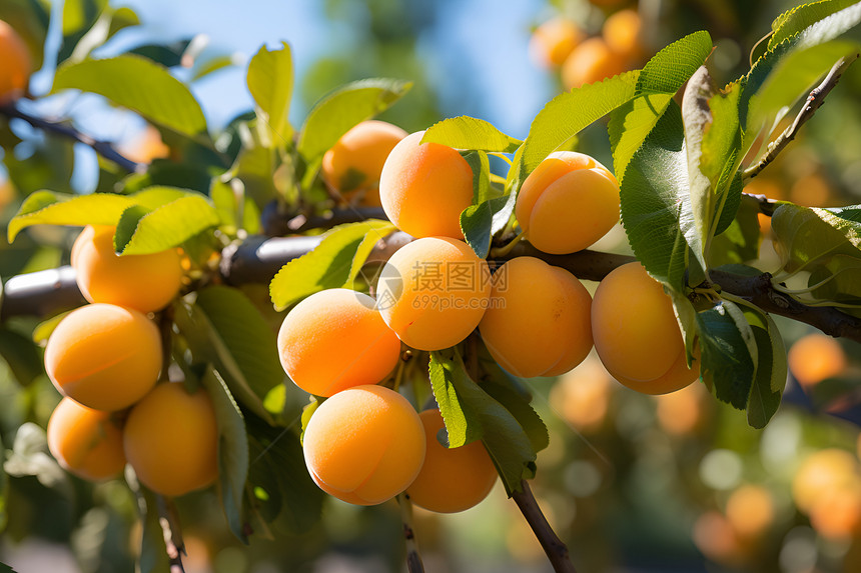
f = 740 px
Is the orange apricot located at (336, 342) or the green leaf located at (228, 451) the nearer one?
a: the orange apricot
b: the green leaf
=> a
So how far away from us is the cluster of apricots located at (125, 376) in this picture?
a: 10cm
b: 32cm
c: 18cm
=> b
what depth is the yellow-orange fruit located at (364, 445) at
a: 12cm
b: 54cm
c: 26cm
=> c
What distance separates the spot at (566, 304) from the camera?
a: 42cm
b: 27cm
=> b
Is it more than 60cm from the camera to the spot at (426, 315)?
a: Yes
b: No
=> b
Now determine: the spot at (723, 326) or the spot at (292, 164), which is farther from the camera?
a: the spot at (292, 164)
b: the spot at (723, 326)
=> a
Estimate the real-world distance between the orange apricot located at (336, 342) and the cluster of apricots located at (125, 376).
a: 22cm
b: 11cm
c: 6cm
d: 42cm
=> b
